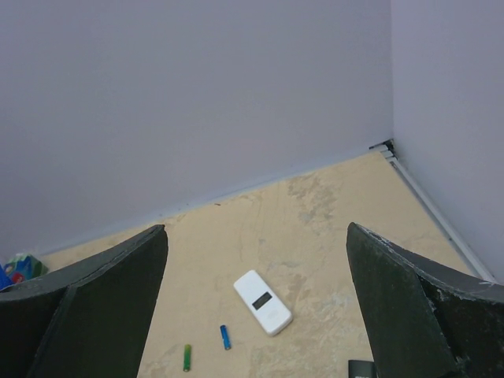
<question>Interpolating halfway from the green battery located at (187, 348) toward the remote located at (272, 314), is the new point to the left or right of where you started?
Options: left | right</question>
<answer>right</answer>
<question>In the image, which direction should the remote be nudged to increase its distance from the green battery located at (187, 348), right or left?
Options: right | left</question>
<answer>right</answer>
